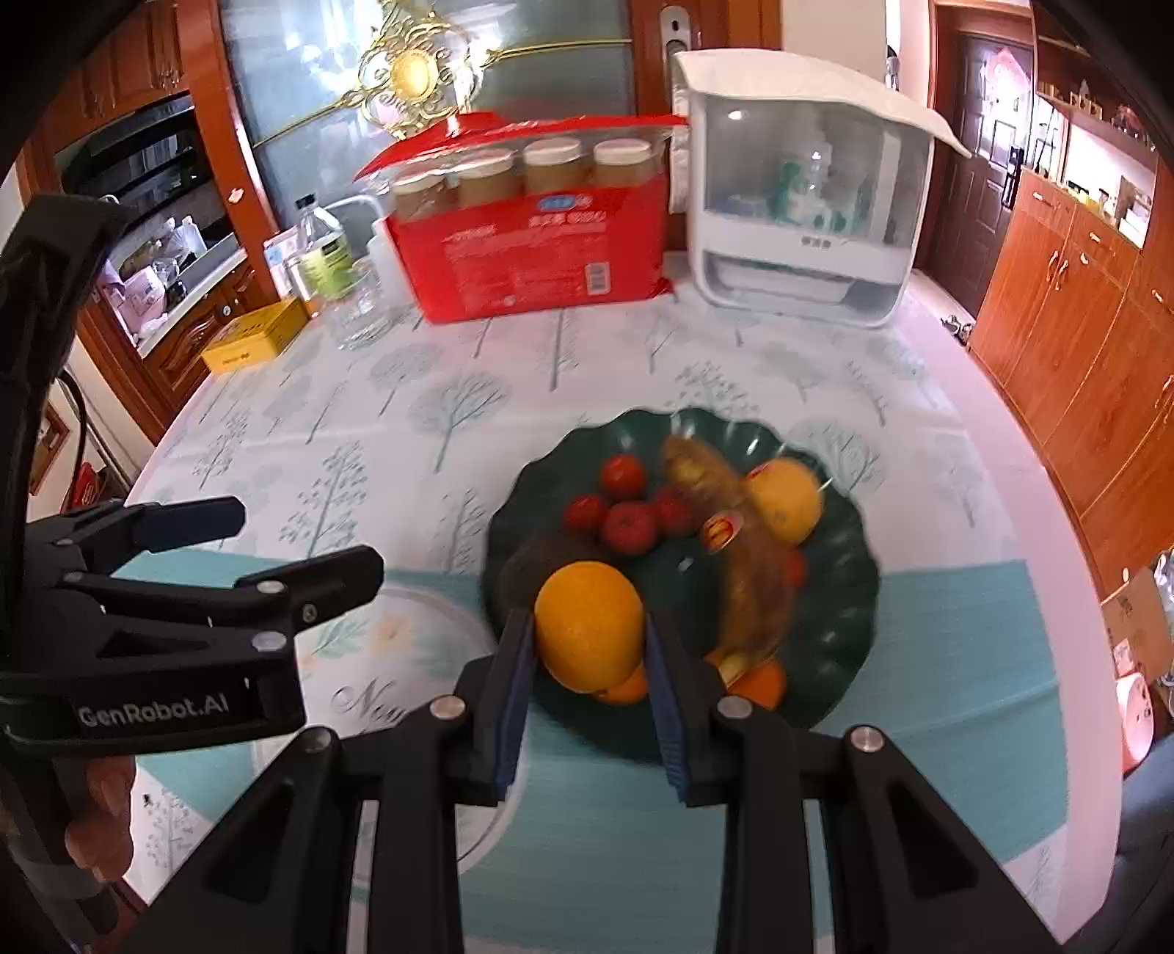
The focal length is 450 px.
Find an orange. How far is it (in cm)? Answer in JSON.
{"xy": [589, 626], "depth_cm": 11.2}
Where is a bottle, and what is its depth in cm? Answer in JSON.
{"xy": [320, 250], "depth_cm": 47.1}
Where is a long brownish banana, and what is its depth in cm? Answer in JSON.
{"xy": [749, 573], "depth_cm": 20.2}
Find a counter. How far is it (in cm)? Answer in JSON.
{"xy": [514, 382], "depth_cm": 40.2}
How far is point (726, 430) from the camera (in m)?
0.311
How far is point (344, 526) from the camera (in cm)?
32.0
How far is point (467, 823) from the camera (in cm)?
19.3
